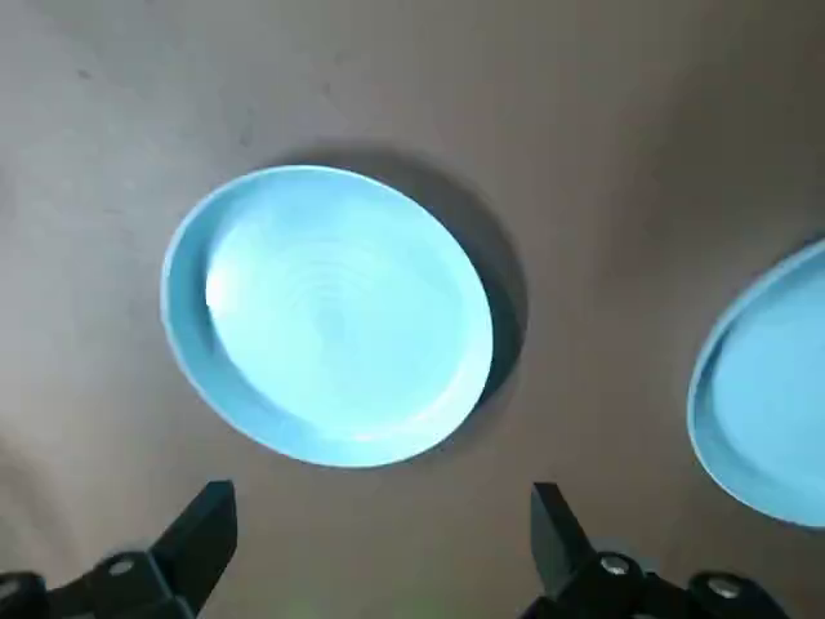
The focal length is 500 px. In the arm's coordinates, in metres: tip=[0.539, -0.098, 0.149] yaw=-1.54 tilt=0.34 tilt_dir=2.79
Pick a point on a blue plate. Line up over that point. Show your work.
Blue plate: pixel (328, 321)
Spot straight below the gripper: (432, 303)
Offset right in the picture ≈ -0.062 m
Offset up in the picture ≈ -0.015 m
Picture right, in the arm's axes = (cos(yaw), sin(yaw)) = (cos(-1.54), sin(-1.54)) = (0.031, -1.000)
Picture up, in the arm's axes = (-sin(yaw), cos(yaw)) = (1.000, 0.031)
Move = offset right × picture right + offset up × picture up = -0.062 × (0.031, -1.000) + (-0.015) × (1.000, 0.031) = (-0.017, 0.062) m
New position = tip + move = (0.539, -0.098) + (-0.017, 0.062) = (0.522, -0.036) m
Length of the move = √((-0.017)² + 0.062²) = 0.064 m
Already lined up (within 0.02 m)? 0.064 ≥ 0.02, so no
